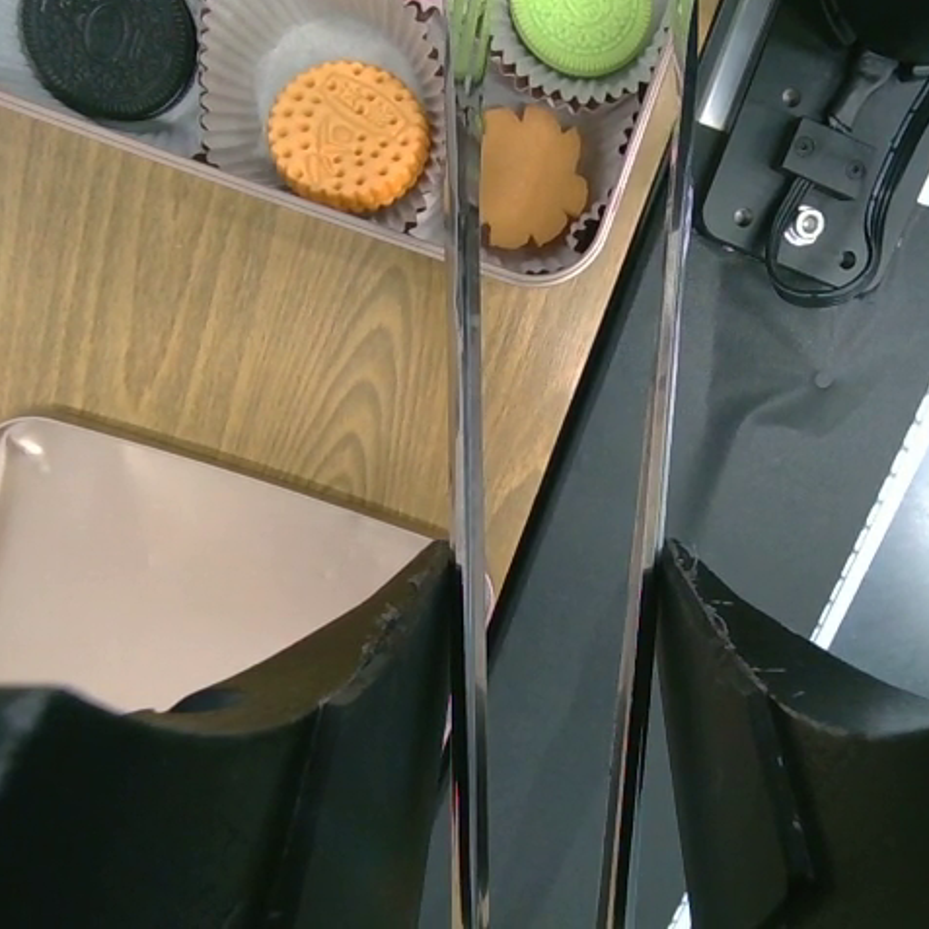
Operator: Which way, rightward or leftward in the camera's view, must the green cookie @ (585, 34) be slid to knock into the orange cookie @ (347, 129)?
Robot: leftward
Operator: After a quarter turn counterclockwise, is the black cookie @ (113, 53) above or below the orange cookie @ (347, 129)?
Robot: below
Operator: Which way, rightward or leftward in the camera's view, must the black cookie @ (113, 53) be slid to knock into the green cookie @ (585, 34)?
Robot: rightward
